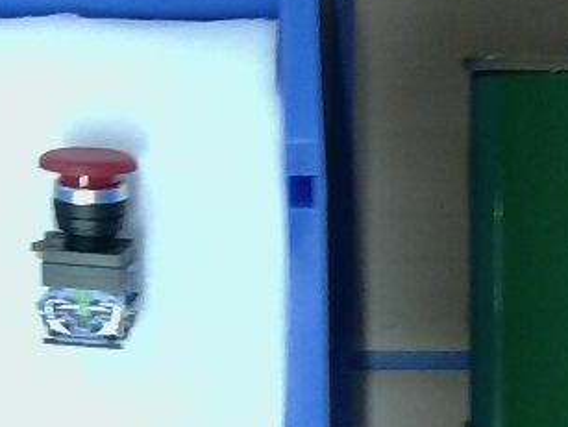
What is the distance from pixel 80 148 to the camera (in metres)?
0.36

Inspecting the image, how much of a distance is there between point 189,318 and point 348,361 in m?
0.08

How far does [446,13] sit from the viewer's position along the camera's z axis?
38.1cm

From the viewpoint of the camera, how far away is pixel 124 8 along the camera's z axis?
36.2 cm

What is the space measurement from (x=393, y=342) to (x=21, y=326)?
0.17m

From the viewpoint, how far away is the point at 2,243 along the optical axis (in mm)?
382

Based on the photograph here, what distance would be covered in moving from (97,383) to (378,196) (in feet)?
0.50

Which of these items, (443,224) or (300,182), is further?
(443,224)

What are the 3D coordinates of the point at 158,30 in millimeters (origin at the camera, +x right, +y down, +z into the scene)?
(-52, -76, 363)

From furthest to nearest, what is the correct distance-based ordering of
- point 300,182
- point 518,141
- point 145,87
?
point 145,87 → point 518,141 → point 300,182

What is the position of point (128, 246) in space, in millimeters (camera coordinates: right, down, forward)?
(-63, 14, 358)

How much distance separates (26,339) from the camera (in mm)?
389

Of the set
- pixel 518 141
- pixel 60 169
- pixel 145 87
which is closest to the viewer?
pixel 518 141

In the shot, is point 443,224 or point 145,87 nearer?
point 145,87

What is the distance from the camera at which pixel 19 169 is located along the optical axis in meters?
0.38

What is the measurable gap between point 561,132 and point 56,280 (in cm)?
20.7

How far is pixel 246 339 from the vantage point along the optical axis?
1.253ft

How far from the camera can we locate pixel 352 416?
0.41 metres

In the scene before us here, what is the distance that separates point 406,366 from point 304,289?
0.523 feet

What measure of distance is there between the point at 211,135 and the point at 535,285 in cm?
14.8

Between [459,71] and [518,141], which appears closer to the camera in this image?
[518,141]

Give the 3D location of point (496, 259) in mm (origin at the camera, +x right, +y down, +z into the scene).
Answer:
(83, 18, 332)

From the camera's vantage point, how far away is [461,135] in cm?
38.9
